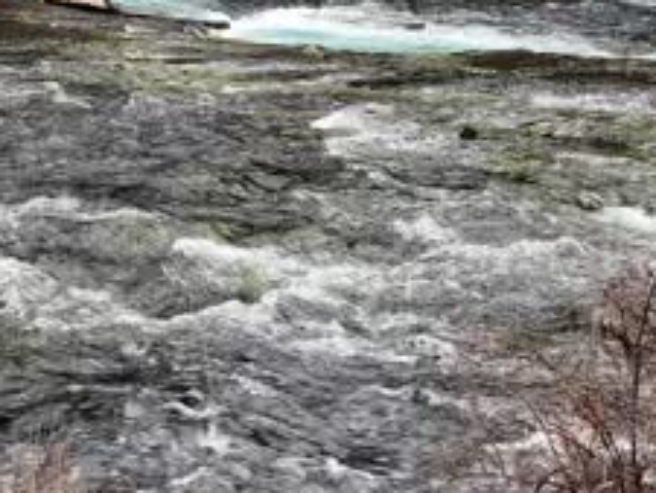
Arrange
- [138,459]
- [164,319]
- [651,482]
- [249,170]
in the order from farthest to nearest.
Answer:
[249,170] > [164,319] > [138,459] > [651,482]

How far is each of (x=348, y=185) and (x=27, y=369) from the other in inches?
167

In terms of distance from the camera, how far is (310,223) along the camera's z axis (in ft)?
37.1

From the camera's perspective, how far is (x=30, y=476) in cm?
544

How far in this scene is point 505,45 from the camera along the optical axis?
61.9 feet

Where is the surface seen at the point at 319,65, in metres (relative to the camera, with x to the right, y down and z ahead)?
(-0.09, -1.91, 17.23)

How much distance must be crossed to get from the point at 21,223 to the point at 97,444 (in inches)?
148

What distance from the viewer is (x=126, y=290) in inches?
392

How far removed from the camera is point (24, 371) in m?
8.60

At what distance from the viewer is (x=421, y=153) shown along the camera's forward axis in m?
13.4

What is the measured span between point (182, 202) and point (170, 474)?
4.58m

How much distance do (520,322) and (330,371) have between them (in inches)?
52.1

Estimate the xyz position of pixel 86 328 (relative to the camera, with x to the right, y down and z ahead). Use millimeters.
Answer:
(-1385, 467, 9290)

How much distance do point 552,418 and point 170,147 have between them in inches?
324

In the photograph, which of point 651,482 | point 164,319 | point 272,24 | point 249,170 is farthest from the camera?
point 272,24

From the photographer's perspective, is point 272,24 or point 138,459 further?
point 272,24

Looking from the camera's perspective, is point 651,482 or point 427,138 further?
point 427,138

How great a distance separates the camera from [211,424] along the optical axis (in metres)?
7.97

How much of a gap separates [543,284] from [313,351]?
1.79 metres

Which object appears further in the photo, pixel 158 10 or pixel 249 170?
pixel 158 10

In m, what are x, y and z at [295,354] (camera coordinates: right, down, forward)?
(-0.18, 0.59, 8.97)

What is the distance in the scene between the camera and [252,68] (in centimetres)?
1689

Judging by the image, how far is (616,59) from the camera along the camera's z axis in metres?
18.0
